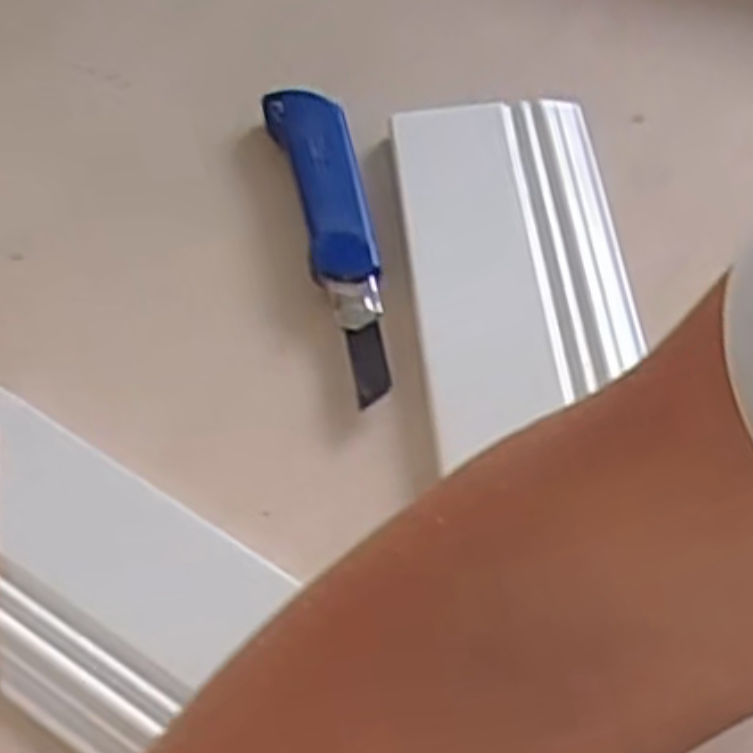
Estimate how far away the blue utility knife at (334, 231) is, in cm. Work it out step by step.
Edge pixels: (296, 90), (389, 393)
Real span parallel to the image plane ~ 15.0 cm
Span in pixels = sqrt((389 - 296)**2 + (393 - 90)**2) = 317 px
Focal length ~ 1130 px
Depth = focal length * real span / span in pixels = 1130 * 15.0 / 317 = 53.5 cm
